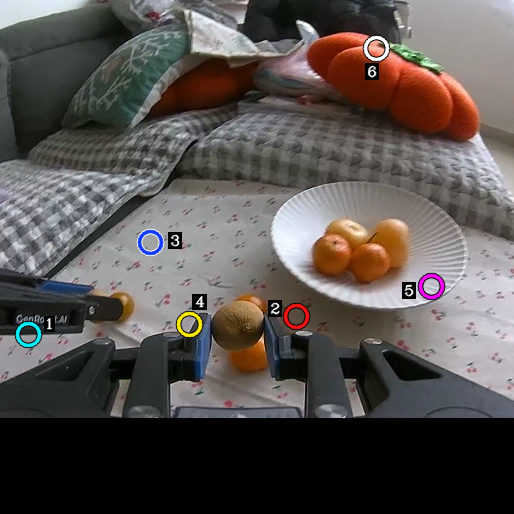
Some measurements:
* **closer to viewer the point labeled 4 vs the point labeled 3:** The point labeled 4
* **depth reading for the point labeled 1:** 4.7 inches
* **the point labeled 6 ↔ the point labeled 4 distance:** 21.4 inches
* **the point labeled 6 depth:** 19.7 inches
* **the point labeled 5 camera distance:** 9.9 inches
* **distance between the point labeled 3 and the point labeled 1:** 11.0 inches
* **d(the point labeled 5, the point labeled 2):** 5.2 inches
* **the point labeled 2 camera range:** 11.2 inches
